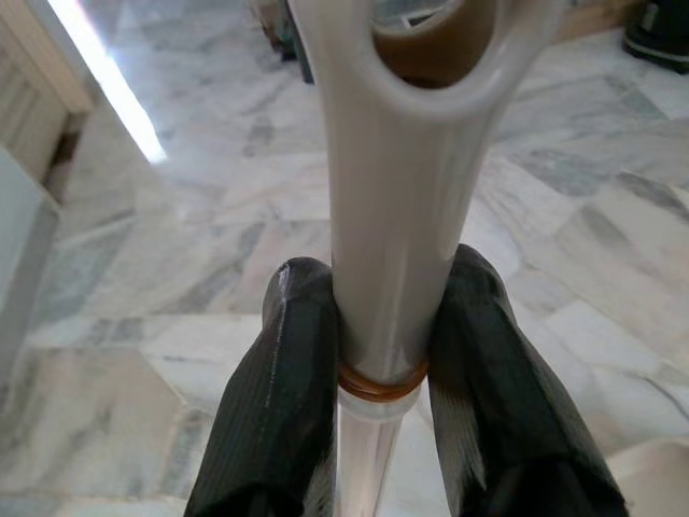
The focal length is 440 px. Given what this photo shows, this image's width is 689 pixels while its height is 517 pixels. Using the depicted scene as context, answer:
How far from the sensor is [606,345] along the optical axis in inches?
33.13

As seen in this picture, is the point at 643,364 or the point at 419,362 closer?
the point at 419,362

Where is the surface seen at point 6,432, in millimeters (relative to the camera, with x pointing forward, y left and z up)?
(907, 711, -365)

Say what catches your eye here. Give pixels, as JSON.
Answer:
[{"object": "broom handle", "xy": [401, 193]}]

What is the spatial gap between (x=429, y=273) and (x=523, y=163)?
125.9 centimetres

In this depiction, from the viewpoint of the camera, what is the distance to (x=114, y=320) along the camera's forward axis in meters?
1.065

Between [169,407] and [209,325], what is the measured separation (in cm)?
19.5

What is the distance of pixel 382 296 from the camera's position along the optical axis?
0.073m

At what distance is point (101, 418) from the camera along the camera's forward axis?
2.938ft

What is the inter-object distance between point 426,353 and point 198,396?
91.0 cm

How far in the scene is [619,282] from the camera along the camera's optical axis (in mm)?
918

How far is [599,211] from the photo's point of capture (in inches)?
41.48

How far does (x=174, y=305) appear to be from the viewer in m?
1.067

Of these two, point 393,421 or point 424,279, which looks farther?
point 393,421

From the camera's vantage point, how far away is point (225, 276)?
1.104 meters

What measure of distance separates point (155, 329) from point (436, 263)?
3.537 feet

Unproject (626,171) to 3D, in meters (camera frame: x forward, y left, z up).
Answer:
(1.131, -0.709, 0.217)

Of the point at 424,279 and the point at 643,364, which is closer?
the point at 424,279
